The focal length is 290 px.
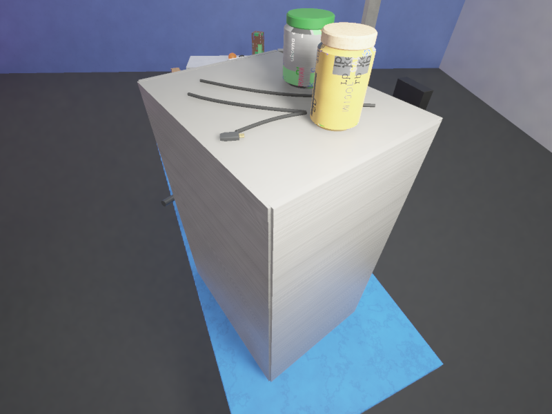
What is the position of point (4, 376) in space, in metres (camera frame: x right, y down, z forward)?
(-1.222, 0.762, 1.296)

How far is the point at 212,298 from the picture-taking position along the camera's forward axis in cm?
87.7

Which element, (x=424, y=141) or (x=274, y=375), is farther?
(x=274, y=375)

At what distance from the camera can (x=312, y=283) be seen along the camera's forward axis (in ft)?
1.598

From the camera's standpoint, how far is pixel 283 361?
2.231 feet

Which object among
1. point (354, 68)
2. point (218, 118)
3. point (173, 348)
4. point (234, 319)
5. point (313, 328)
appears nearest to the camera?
point (354, 68)

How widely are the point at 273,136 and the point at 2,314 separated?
1916mm

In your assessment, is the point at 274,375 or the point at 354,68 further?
the point at 274,375

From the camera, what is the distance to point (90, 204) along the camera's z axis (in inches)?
81.94

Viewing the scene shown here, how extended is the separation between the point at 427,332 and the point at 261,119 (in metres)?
1.520

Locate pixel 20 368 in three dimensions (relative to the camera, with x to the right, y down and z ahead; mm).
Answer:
(-1172, 739, 1321)

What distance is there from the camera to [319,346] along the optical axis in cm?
78.3

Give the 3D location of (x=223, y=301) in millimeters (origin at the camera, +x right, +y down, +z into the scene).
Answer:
(-142, 255, 774)

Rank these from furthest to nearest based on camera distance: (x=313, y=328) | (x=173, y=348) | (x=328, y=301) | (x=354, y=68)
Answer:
1. (x=173, y=348)
2. (x=313, y=328)
3. (x=328, y=301)
4. (x=354, y=68)

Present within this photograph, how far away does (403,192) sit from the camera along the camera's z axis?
0.503m

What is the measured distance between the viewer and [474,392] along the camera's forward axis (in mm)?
1282

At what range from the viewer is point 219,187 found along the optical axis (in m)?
0.389

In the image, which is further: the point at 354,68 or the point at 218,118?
the point at 218,118

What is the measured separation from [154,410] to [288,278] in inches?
48.22

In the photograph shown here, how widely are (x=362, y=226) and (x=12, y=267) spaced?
2.115 m

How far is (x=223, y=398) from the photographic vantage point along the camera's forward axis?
125.0 centimetres

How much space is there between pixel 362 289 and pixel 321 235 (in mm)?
428

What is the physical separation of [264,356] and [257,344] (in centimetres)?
2.9
